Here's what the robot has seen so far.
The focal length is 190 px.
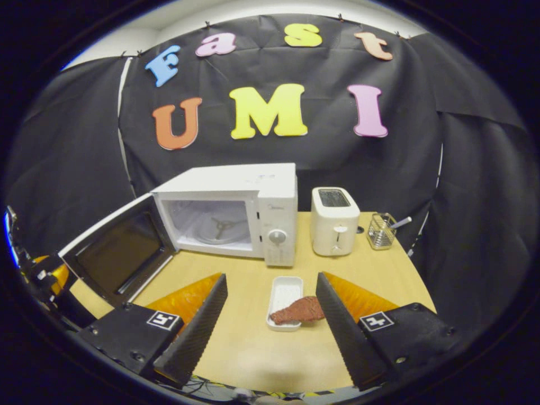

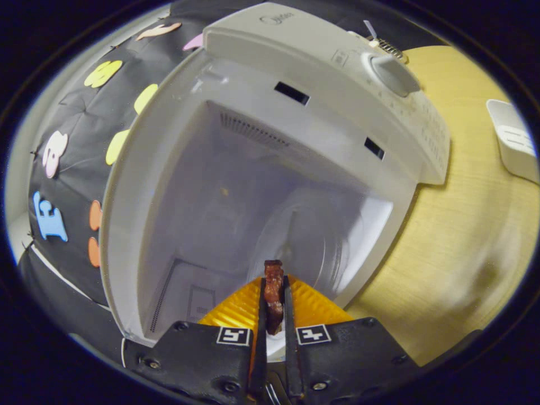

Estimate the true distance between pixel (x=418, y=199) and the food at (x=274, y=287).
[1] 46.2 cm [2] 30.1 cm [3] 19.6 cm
3
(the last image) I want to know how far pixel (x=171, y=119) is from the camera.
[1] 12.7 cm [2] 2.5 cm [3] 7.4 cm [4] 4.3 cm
3
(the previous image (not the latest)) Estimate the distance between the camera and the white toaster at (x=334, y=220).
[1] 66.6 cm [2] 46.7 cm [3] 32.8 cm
2
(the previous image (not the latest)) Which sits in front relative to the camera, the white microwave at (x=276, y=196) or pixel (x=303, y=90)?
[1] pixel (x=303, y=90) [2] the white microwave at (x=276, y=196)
2
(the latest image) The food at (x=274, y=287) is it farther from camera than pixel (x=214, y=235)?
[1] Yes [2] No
2
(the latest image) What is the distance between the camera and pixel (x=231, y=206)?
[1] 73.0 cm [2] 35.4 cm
2
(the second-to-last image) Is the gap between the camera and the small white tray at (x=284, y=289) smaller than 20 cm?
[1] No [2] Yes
1
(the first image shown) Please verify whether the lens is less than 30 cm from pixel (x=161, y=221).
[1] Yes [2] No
2
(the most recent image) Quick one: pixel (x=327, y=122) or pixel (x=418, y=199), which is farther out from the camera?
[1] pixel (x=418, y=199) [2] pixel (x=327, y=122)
1
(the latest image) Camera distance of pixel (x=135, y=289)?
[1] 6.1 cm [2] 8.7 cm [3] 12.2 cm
2
